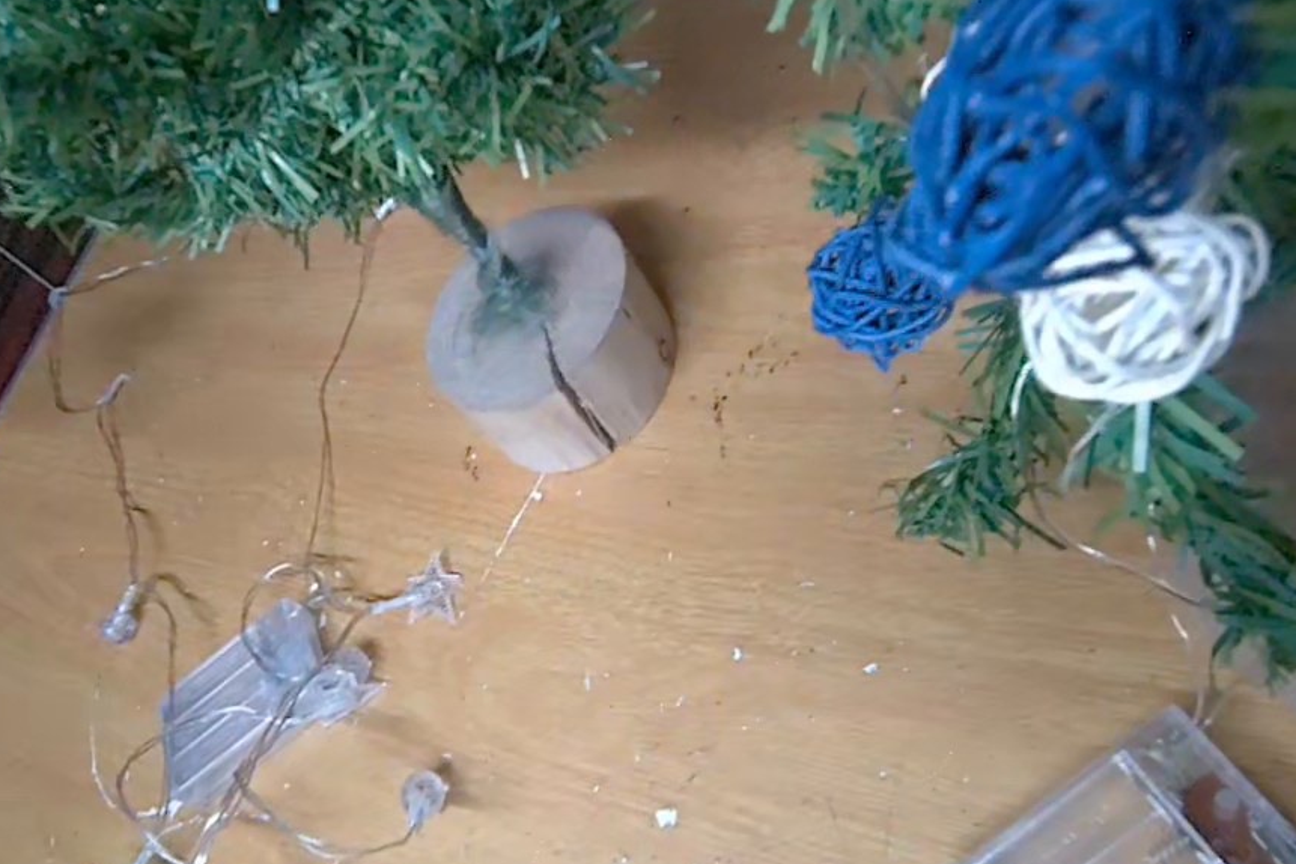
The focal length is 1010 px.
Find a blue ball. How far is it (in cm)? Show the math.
Pixel: (1067, 128)
Edges: (953, 42), (1193, 176)
Size in the image = √((1193 − 953)² + (176 − 42)²) = 275 px
Actual size ≈ 2.2 cm
Distance from the camera = focal length × actual size ÷ size in the image = 1010 × 2.2 ÷ 275 = 8.1 cm
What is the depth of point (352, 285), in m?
0.56
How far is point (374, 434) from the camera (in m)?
0.50
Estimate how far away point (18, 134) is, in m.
0.26
